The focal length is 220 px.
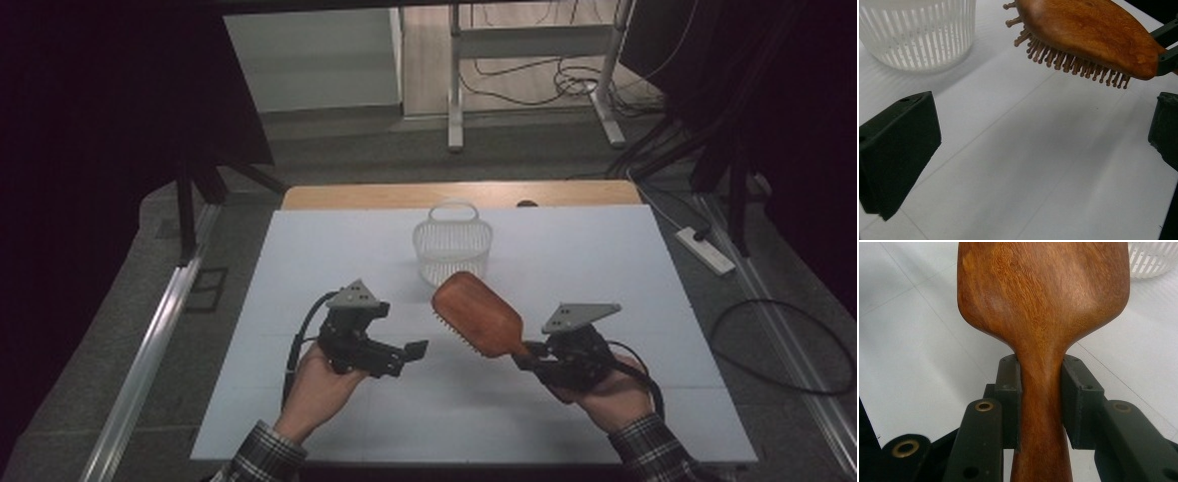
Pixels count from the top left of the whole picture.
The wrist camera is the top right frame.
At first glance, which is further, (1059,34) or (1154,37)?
(1154,37)

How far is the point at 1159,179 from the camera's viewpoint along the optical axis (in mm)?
242

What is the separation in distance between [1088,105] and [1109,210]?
13.0cm

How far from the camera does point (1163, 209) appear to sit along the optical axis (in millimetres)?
223

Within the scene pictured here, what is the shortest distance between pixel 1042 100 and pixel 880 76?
0.604 ft

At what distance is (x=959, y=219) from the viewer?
0.18 metres

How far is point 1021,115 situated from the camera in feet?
0.83

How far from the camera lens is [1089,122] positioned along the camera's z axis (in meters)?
0.27

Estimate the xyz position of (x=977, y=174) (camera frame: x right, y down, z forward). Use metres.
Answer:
(-0.039, 0.051, 0.207)

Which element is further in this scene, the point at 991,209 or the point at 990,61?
the point at 990,61

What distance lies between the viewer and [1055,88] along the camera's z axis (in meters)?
0.28

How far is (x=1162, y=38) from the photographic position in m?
0.20

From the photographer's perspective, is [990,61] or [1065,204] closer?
[1065,204]

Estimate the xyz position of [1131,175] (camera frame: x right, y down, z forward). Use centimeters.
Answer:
(12.8, 6.3, 23.7)

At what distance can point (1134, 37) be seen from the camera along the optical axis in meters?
0.16

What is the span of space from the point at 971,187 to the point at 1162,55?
0.21 meters

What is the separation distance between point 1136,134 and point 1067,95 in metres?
0.10
